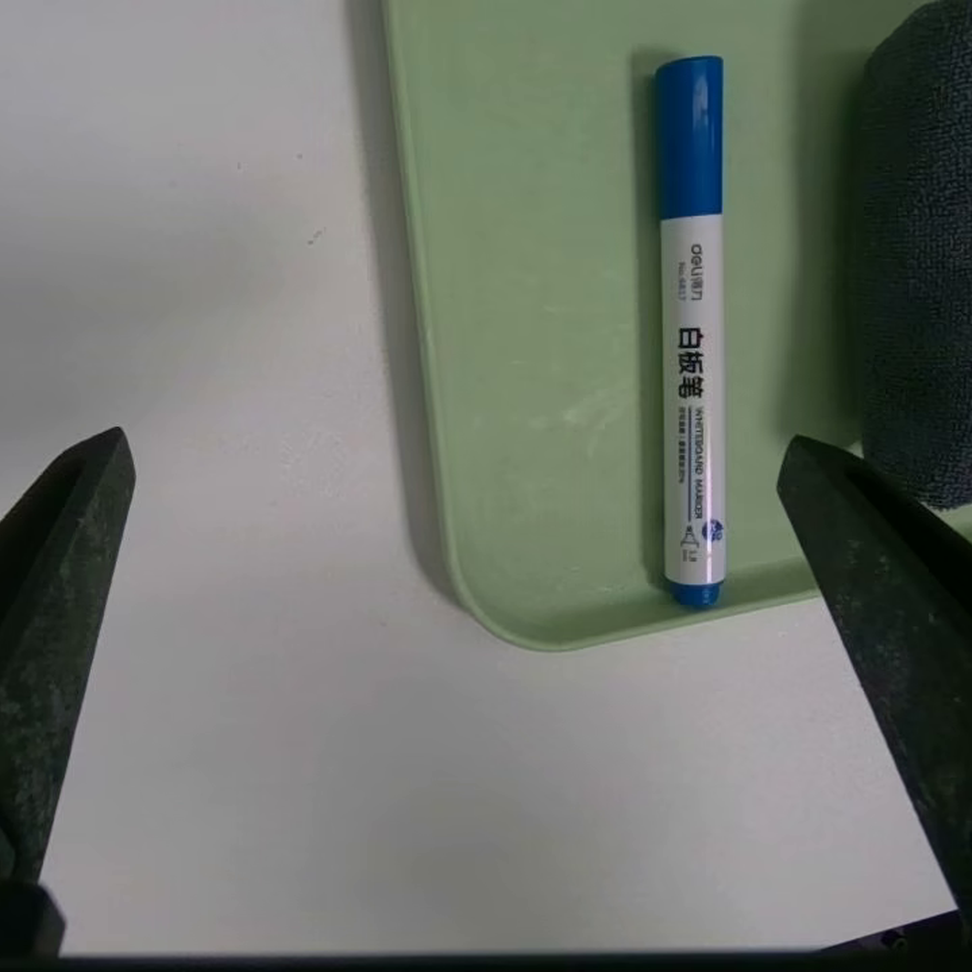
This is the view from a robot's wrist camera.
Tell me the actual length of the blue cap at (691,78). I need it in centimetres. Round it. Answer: 4 cm
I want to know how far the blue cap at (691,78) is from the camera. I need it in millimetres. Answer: 213 mm
